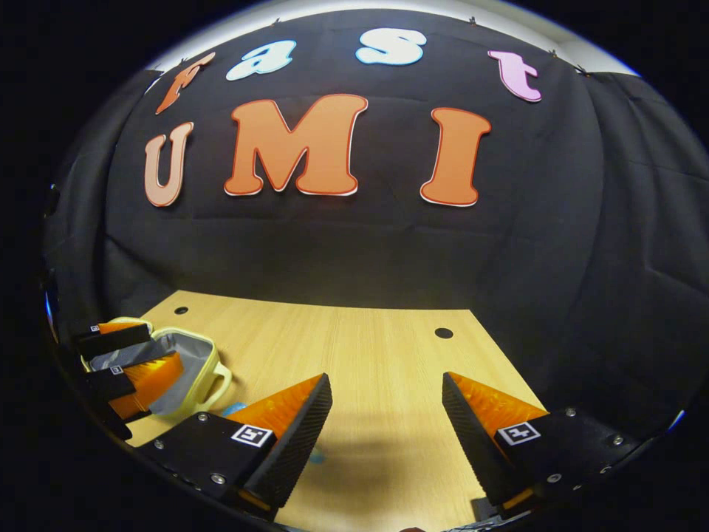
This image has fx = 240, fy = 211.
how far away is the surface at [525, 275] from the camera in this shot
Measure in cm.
Approximately 63.4 centimetres.

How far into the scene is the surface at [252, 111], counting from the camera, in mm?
Approximately 465 millimetres.

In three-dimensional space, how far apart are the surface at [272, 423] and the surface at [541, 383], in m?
Approximately 1.079 metres.

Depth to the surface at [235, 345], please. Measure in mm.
Approximately 525 millimetres.

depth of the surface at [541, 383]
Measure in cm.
Approximately 63.8 centimetres.

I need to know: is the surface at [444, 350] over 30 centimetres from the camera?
Yes.

